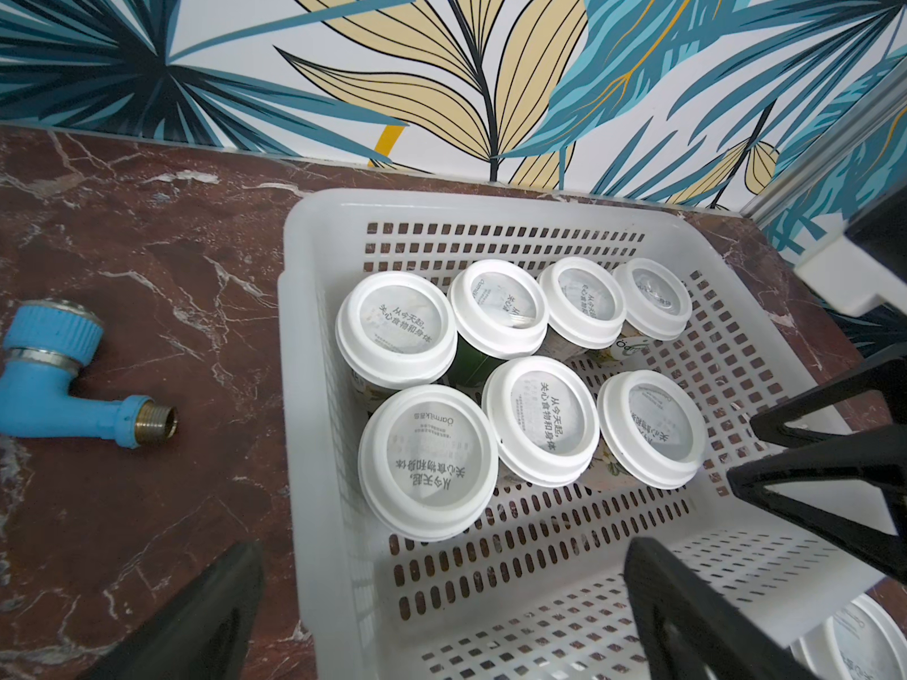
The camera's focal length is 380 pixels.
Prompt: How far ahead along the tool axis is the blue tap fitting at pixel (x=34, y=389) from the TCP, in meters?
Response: 0.108 m.

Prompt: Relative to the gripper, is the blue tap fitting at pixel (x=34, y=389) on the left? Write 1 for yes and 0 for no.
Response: 1

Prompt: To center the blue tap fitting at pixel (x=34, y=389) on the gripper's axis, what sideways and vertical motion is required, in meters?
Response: 0.218 m left and 0.026 m down.

